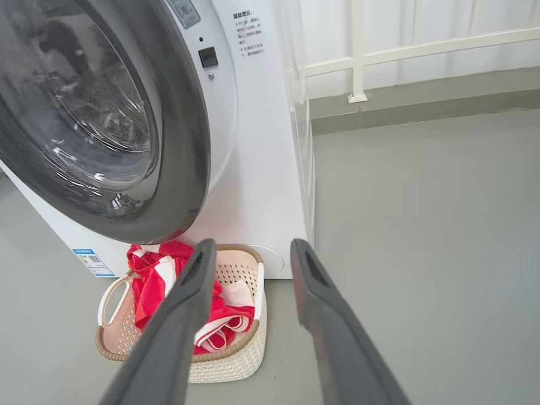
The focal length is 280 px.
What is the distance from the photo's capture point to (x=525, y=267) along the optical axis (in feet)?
1.775

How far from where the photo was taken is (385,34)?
1.063 metres

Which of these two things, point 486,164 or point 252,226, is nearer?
point 252,226

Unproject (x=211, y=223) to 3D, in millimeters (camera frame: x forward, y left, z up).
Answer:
(514, 111, -38)

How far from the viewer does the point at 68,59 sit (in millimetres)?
392

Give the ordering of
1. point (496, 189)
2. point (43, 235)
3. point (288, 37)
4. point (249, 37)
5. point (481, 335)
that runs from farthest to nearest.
point (43, 235) → point (496, 189) → point (481, 335) → point (288, 37) → point (249, 37)

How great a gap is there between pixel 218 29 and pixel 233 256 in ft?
1.259

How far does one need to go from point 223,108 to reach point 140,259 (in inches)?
13.44

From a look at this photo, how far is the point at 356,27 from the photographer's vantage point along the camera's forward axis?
1010mm

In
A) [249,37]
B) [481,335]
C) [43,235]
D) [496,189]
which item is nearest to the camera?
[249,37]

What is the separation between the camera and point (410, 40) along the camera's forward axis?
1.068 meters

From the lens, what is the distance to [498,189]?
0.713 meters

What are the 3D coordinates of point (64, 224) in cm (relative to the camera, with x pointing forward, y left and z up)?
(58.3, 46.6, -4.9)

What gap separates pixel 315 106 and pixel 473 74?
0.618 meters

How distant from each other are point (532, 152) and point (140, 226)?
1008 millimetres

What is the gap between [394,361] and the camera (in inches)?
17.91

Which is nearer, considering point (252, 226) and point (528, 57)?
point (252, 226)

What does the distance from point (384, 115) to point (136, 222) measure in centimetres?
96.3

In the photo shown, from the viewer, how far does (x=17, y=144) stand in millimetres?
433

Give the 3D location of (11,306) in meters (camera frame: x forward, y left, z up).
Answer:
(0.704, 0.733, -0.297)

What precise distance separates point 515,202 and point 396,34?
74.5 cm

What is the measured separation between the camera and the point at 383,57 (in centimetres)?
106.5
